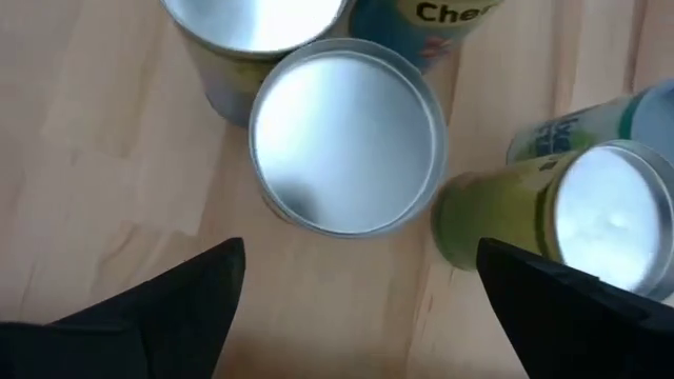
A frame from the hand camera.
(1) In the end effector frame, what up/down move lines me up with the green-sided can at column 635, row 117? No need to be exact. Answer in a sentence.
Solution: In the tool frame, the up-or-down offset from the tool line to the green-sided can at column 635, row 117 is 33 mm up.
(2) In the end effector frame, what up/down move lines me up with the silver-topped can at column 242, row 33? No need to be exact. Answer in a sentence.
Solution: In the tool frame, the up-or-down offset from the tool line to the silver-topped can at column 242, row 33 is 65 mm up.
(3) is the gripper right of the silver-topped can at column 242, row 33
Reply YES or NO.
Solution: YES
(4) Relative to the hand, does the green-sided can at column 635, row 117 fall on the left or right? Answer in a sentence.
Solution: Relative to my fingers, the green-sided can at column 635, row 117 is on my right.
